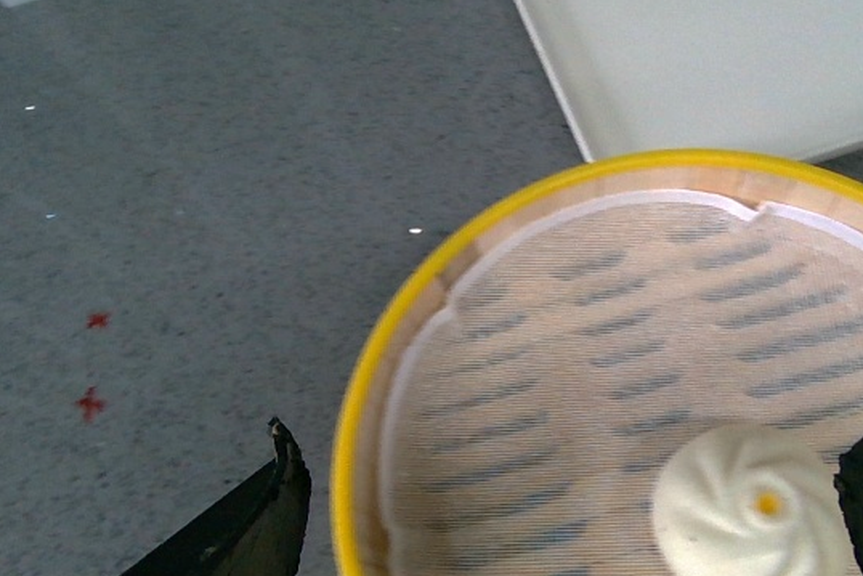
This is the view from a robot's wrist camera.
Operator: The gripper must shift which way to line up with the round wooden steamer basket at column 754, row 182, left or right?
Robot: right
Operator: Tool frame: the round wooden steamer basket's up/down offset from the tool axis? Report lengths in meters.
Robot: 0.004 up
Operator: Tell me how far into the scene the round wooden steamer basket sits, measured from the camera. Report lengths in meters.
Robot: 0.227
